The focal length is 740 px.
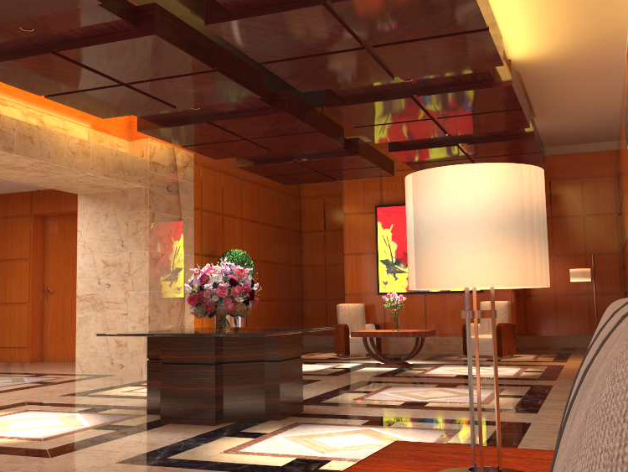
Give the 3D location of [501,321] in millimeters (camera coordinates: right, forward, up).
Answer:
(3273, 13021, -1487)

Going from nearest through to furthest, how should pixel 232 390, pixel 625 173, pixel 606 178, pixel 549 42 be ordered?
pixel 232 390, pixel 549 42, pixel 625 173, pixel 606 178

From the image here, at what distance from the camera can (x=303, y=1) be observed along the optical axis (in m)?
5.83

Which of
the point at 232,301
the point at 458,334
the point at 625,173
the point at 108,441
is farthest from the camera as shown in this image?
the point at 458,334

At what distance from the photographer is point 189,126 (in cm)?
955

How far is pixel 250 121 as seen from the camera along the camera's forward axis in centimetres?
940

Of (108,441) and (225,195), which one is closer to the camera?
(108,441)

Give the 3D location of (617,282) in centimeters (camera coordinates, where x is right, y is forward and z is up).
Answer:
(608, 1501, -94)

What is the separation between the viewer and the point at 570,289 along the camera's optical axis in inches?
603

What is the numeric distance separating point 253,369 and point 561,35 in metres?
5.78

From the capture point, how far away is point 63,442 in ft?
17.6

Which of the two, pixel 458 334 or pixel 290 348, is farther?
pixel 458 334

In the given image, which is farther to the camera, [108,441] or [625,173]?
[625,173]

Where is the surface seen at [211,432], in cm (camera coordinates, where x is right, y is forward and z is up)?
(-79, 571, -151)

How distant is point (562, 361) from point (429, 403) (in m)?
5.44

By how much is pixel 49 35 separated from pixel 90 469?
12.9ft

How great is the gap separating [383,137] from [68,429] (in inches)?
241

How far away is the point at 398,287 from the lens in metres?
14.3

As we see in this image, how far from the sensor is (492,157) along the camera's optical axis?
12062 mm

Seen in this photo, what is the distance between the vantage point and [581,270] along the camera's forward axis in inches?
447

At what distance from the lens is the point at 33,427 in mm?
6025

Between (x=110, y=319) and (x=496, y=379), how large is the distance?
9961 mm

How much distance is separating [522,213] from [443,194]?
0.59ft
